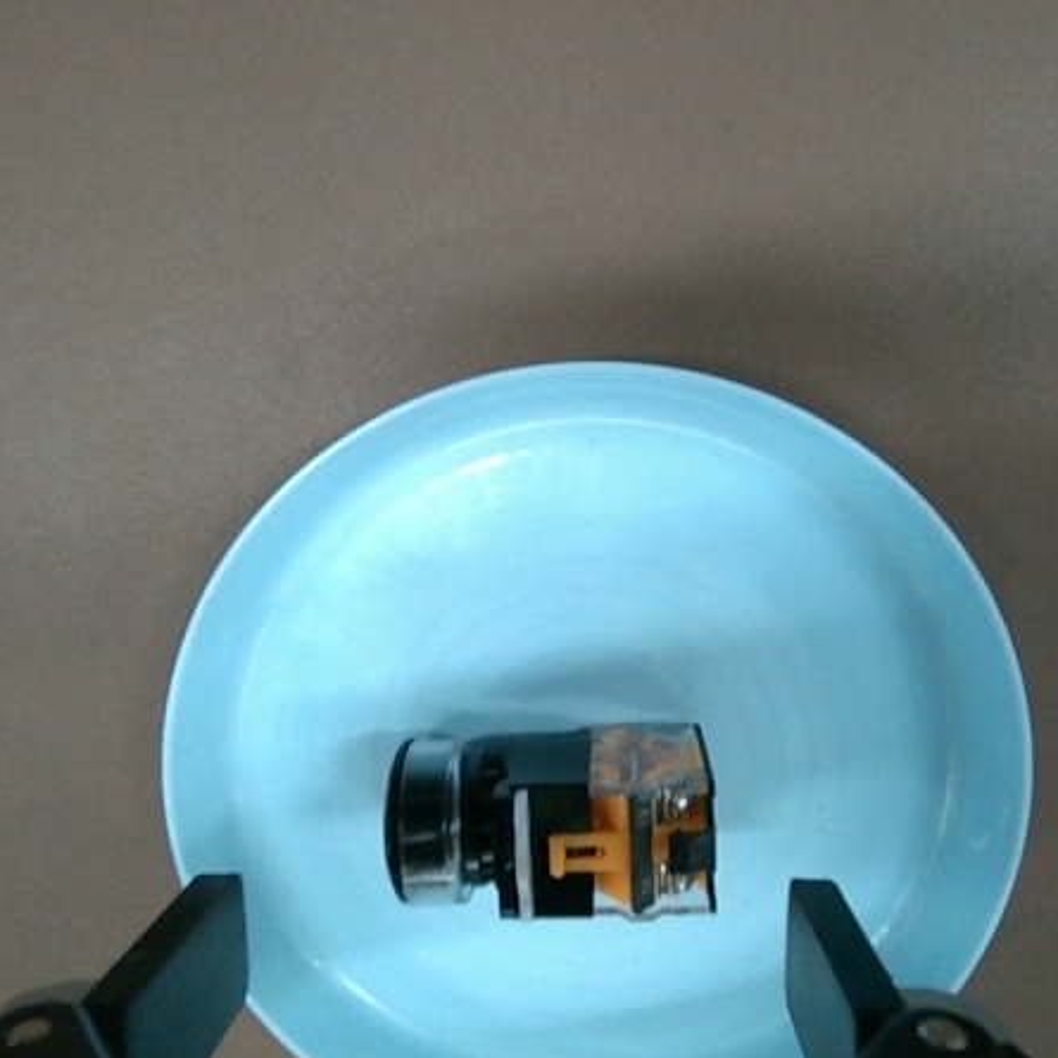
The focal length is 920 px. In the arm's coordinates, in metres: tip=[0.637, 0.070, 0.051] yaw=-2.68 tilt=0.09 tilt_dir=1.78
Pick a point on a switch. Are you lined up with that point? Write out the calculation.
Switch: at (564, 821)
Where the gripper would land: (522, 884)
Gap right in the picture ≈ 0.008 m
Gap up in the picture ≈ 0.013 m
Picture right, in the arm's axes = (cos(yaw), sin(yaw)) = (cos(-2.68), sin(-2.68)) = (-0.895, -0.445)
Picture up, in the arm's axes = (-sin(yaw), cos(yaw)) = (0.445, -0.895)
Move = gap right * picture right + gap up * picture up = 0.008 * (-0.895, -0.445) + 0.013 * (0.445, -0.895) = (-0.001, -0.015) m
Goal = tip + move = (0.637, 0.070) + (-0.001, -0.015) = (0.636, 0.055) m
Length of the move = sqrt((-0.001)^2 + (-0.015)^2) = 0.015 m
Lined up (within 0.02 m)? 0.015 < 0.02, so yes
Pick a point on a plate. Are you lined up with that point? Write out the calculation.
Plate: at (590, 521)
Where the gripper would land: (522, 884)
Gap right in the picture ≈ 0.015 m
Gap up in the picture ≈ 0.068 m
Picture right, in the arm's axes = (cos(yaw), sin(yaw)) = (cos(-2.68), sin(-2.68)) = (-0.895, -0.445)
Picture up, in the arm's axes = (-sin(yaw), cos(yaw)) = (0.445, -0.895)
Move = gap right * picture right + gap up * picture up = 0.015 * (-0.895, -0.445) + 0.068 * (0.445, -0.895) = (0.017, -0.068) m
Goal = tip + move = (0.637, 0.070) + (0.017, -0.068) = (0.654, 0.002) m
Length of the move = sqrt(0.017^2 + (-0.068)^2) = 0.070 m
Lined up (within 0.02 m)? 0.070 >= 0.02, so no
